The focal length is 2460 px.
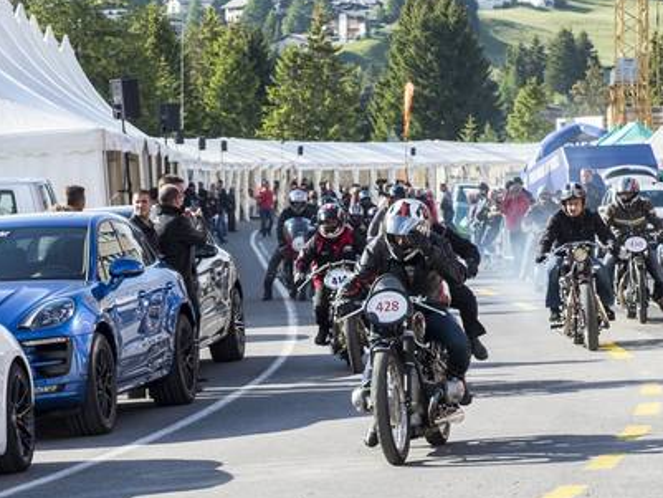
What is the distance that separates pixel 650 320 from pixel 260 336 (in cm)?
465

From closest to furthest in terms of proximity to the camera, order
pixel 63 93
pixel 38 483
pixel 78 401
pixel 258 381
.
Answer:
pixel 38 483
pixel 78 401
pixel 258 381
pixel 63 93

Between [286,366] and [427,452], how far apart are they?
27.7 feet

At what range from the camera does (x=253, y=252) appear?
2736 inches

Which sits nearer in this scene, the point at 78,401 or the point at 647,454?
the point at 647,454

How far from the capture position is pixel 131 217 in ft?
81.9

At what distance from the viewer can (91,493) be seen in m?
13.7

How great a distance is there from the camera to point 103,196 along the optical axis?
34.9 metres

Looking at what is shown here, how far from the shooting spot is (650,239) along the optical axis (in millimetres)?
28592

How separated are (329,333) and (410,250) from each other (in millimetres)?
6662

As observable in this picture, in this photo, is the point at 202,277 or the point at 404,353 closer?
the point at 404,353

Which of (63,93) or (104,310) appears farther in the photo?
(63,93)

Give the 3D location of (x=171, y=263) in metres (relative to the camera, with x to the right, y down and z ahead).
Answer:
(-1.43, 0.13, 21.85)

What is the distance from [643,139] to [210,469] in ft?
184

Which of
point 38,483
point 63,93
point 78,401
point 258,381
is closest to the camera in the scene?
point 38,483

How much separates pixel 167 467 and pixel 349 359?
625cm

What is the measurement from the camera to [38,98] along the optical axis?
122 ft

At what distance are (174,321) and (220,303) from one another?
13.9 ft

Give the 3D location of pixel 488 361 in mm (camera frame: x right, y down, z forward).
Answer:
(1493, 1069, 23390)

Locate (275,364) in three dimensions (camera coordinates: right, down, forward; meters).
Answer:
(-0.55, 1.14, 24.21)

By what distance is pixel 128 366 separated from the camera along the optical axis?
729 inches

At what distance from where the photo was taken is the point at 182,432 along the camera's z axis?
17.5m

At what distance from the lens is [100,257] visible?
62.3ft
